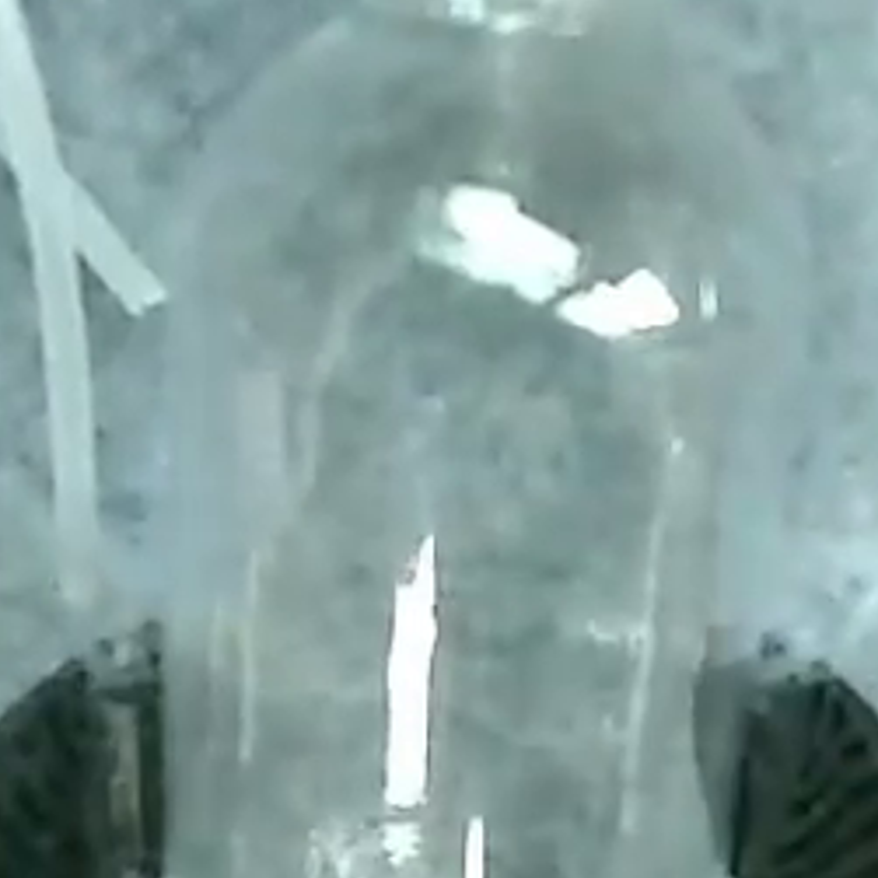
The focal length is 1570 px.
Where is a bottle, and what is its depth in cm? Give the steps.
Position in the image: (480, 285)
Edge pixels: (171, 489), (772, 506)
Span in pixels = √((772 − 171)² + (506 − 489)²) = 601 px
Physical span ≈ 4.7 cm
Depth = focal length × physical span ÷ span in pixels = 1570 × 4.7 ÷ 601 = 12.3 cm
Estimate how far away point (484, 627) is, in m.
0.118
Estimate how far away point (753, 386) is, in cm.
11.9
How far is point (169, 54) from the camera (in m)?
0.117
